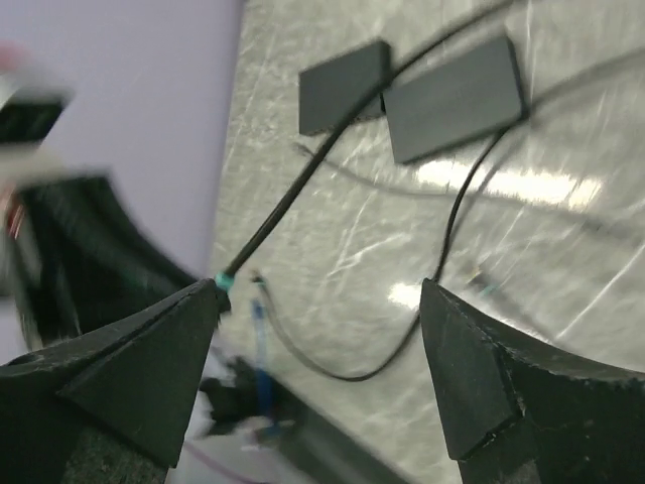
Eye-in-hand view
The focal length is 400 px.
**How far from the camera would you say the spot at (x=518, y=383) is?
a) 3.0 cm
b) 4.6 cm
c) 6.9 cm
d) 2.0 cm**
c

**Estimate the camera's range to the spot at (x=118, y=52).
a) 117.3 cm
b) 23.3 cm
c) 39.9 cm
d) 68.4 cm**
d

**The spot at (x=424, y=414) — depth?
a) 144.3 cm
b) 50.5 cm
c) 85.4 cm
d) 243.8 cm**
b

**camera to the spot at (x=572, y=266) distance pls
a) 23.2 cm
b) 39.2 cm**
b

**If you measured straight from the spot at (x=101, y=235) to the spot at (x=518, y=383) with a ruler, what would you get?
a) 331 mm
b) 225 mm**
b

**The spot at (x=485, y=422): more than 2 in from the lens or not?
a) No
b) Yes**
b

